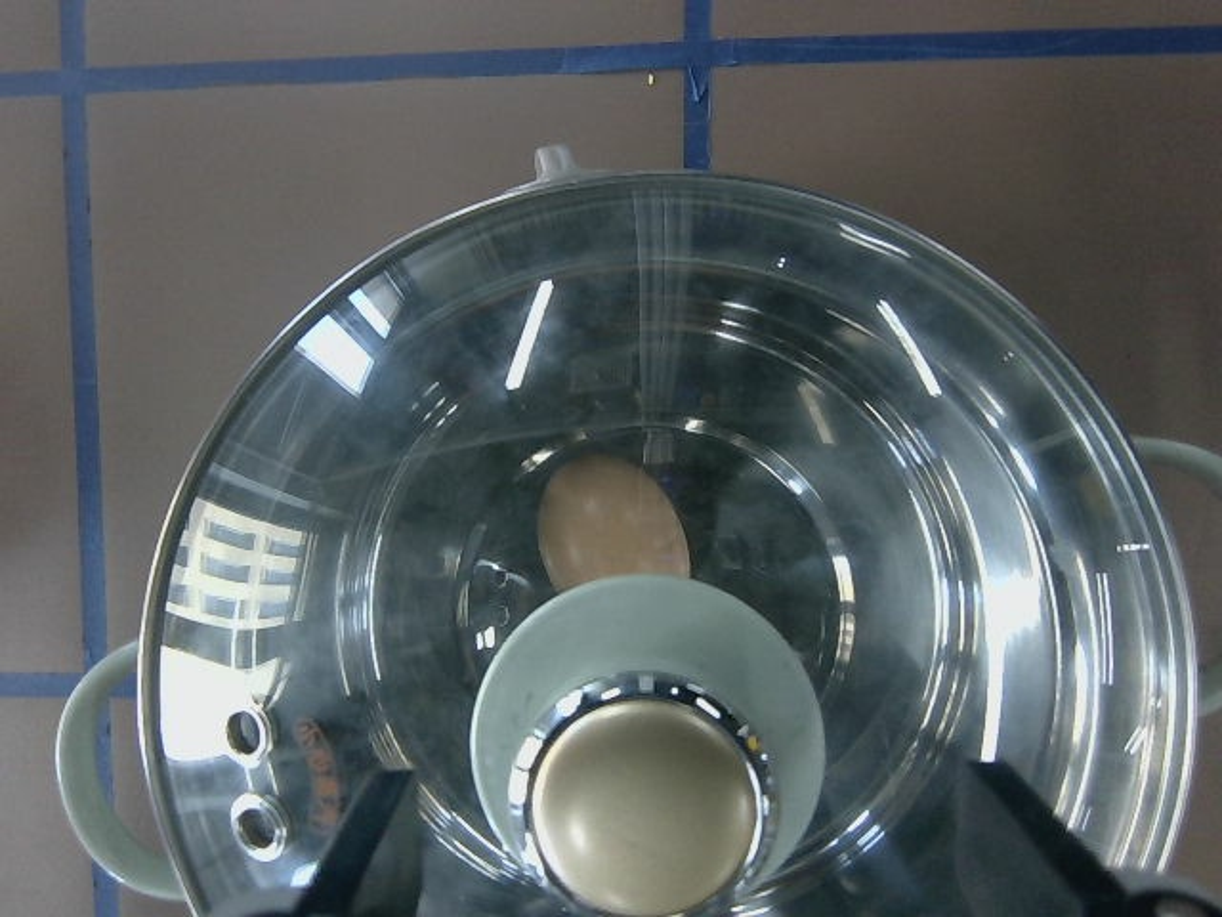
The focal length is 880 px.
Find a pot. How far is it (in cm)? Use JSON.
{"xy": [680, 488], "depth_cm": 28.4}
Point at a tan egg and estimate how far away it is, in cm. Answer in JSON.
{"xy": [608, 524], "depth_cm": 26.7}
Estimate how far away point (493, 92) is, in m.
0.335
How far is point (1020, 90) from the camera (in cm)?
32.6
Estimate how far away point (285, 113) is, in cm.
33.9
